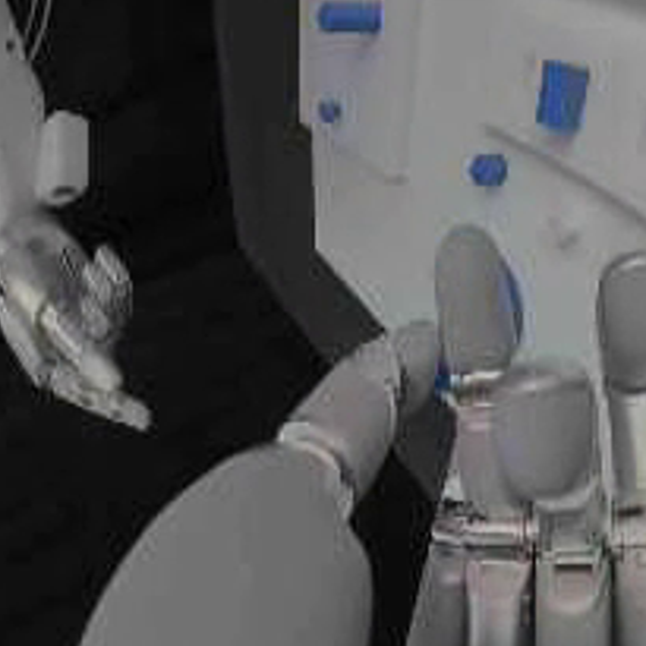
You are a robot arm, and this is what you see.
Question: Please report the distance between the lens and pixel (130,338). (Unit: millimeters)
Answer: I'd say 986 millimeters.

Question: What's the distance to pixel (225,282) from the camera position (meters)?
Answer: Depth: 1.137 meters.

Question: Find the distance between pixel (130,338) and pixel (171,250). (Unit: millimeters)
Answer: Around 353 millimeters, point to point.

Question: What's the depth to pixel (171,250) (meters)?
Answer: Around 1.277 meters.

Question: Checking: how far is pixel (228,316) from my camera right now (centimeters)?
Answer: Close to 101.6 centimeters.

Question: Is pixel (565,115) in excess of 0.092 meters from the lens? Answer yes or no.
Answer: yes

